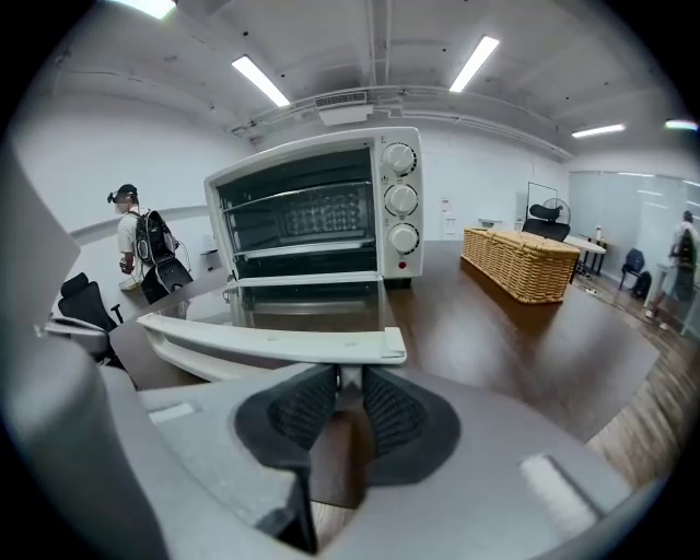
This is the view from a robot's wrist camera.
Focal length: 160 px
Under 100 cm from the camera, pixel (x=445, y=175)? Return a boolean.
false
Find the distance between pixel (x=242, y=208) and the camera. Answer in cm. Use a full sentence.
The distance between the lens and pixel (x=242, y=208) is 33.9 cm.
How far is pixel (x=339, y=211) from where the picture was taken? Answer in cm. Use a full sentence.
The camera sees pixel (x=339, y=211) at a depth of 47.9 cm.
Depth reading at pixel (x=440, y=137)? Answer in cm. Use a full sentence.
From where the picture was taken, pixel (x=440, y=137) is about 259.3 cm away.
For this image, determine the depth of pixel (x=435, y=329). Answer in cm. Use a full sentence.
The distance from the camera to pixel (x=435, y=329) is 19.0 cm.
